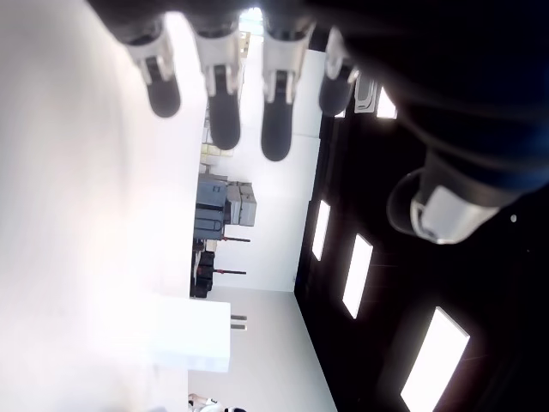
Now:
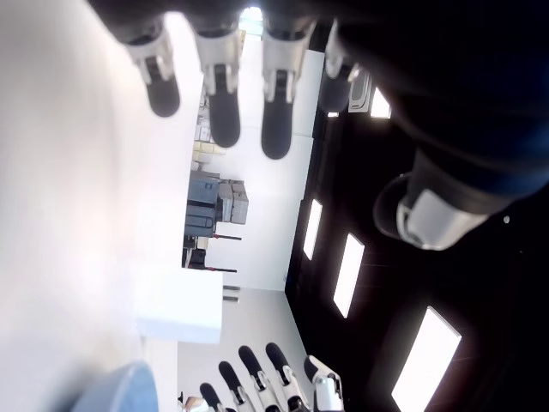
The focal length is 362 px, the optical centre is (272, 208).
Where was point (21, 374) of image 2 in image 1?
out of view
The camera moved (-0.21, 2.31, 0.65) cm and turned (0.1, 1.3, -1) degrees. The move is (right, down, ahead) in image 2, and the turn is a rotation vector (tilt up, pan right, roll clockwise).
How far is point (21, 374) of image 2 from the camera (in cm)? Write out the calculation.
Match in image 1: out of view, so can't triangulate
Estimated depth ~ 5.7 cm
